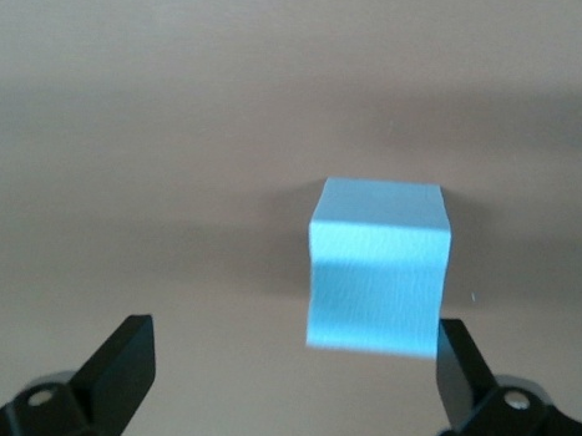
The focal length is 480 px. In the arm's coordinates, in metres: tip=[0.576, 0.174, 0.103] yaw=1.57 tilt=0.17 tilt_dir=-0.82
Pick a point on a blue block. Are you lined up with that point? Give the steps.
Blue block: at (376, 264)
Spot straight below the gripper: (317, 272)
Error right in the picture ≈ 0.025 m
Error up in the picture ≈ 0.005 m
Picture right, in the arm's axes = (cos(yaw), sin(yaw)) = (cos(1.57), sin(1.57)) = (0.001, 1.000)
Picture up, in the arm's axes = (-sin(yaw), cos(yaw)) = (-1.000, 0.001)
Move = error right × picture right + error up × picture up = 0.025 × (0.001, 1.000) + 0.005 × (-1.000, 0.001) = (-0.005, 0.025) m
Target = tip + move = (0.576, 0.174) + (-0.005, 0.025) = (0.571, 0.199) m
Length of the move = √((-0.005)² + 0.025²) = 0.025 m
Lined up (within 0.02 m)? 0.025 ≥ 0.02, so no
